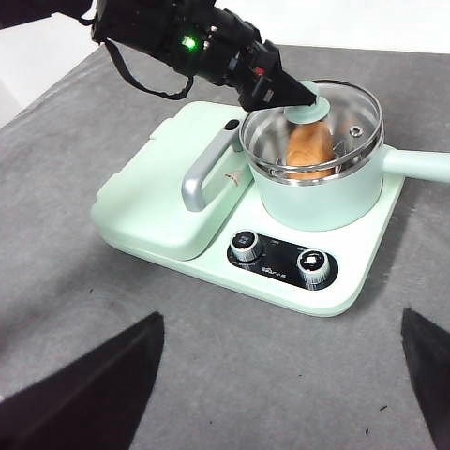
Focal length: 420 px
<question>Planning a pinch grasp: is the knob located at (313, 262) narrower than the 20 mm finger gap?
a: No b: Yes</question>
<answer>a</answer>
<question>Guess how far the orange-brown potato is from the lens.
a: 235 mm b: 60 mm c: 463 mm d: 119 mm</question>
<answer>c</answer>
